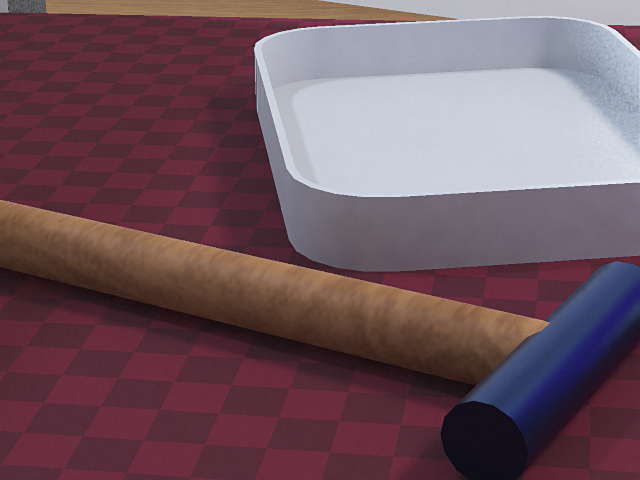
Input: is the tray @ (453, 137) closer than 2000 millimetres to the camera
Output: Yes.
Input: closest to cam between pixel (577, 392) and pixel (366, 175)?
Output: Pixel (577, 392).
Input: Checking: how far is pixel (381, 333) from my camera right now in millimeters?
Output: 492 millimetres.
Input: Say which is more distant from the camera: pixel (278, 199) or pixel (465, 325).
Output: Pixel (278, 199).
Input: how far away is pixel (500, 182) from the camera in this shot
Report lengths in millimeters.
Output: 652 millimetres.
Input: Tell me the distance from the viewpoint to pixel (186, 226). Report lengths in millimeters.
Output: 622 millimetres.
